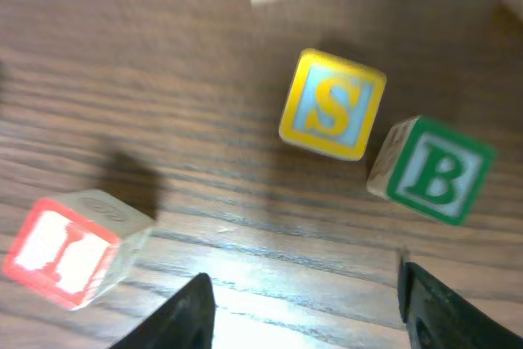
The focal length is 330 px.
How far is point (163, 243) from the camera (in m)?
0.142
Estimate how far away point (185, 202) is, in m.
0.141
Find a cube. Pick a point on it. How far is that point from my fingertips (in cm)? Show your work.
Where the fingertips would meet: pixel (298, 297), depth ≈ 9.5 cm
Cube: pixel (83, 235), depth ≈ 11.1 cm
Forward = object depth − fingertip depth = 11.1 − 9.5 = 1.6 cm
Right of the fingertips ≈ -7.4 cm
Down from the fingertips ≈ -1.5 cm
Total distance = √(forward² + right² + down²) = √(1.6² + (-7.4)² + (-1.5)²) = 7.7 cm
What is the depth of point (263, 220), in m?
0.142
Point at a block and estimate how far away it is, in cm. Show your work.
Position in the image: (336, 90)
Opposite edges: (317, 152), (345, 60)
Size in the image = √((345 − 317)² + (152 − 60)²) = 96 px
Physical size ≈ 3.2 cm
Distance from the camera = focal length × physical size / size in the image = 330 × 3.2 / 96 = 11.0 cm
